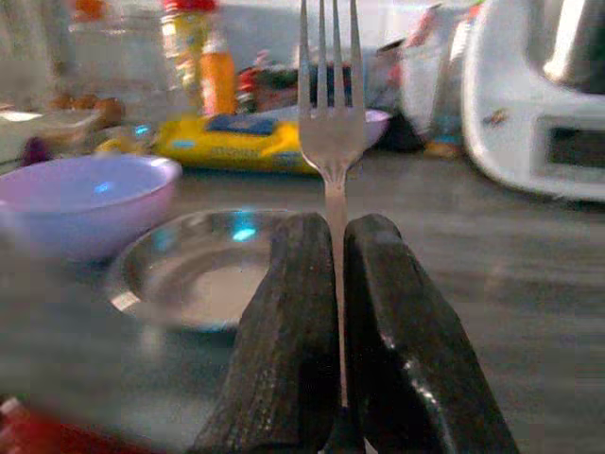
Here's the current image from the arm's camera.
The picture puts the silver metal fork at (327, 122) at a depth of 120 mm.
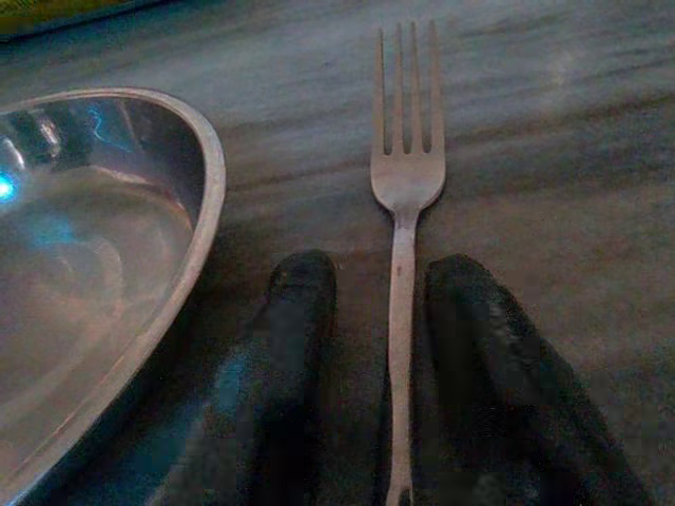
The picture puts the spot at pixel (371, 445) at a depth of 82 mm.
